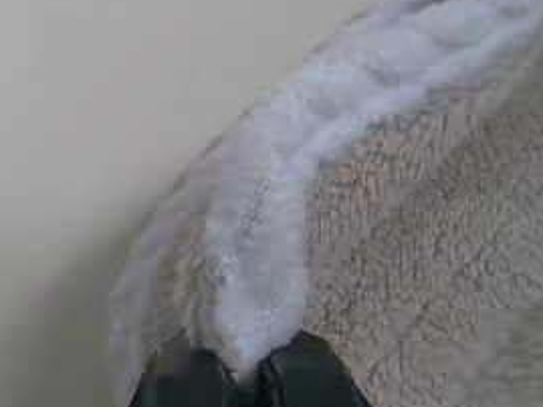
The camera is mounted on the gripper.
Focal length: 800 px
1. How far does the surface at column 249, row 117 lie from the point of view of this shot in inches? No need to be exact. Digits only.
4
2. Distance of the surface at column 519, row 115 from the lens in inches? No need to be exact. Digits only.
5
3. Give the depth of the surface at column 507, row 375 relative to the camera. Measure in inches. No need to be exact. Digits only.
5
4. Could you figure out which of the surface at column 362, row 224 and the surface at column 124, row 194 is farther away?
surface at column 124, row 194
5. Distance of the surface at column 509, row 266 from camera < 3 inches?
no
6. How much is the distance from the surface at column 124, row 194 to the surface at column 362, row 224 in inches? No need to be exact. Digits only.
2
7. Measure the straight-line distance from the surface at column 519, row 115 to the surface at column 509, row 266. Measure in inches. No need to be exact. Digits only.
1
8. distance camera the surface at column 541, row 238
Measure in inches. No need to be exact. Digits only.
5
